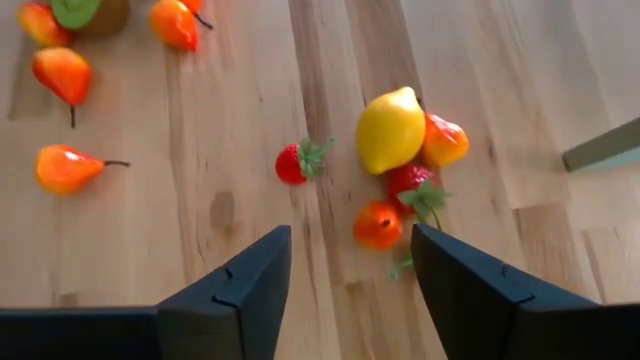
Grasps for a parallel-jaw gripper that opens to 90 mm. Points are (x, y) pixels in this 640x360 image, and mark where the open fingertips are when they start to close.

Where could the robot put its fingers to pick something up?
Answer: [[292, 133], [310, 197]]

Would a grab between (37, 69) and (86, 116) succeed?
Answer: Yes

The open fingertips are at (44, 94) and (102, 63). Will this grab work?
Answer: Yes

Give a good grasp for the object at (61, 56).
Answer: [[31, 82], [115, 79]]

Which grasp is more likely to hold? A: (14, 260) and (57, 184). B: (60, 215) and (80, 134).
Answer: B

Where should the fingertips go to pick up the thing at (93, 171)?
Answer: [[57, 212], [91, 138]]

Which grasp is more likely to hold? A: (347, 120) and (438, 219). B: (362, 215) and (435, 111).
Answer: A

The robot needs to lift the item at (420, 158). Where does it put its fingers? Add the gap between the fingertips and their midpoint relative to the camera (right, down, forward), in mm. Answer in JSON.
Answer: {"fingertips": [[333, 141], [453, 203]], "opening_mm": 90, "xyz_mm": [44, -5, 217]}

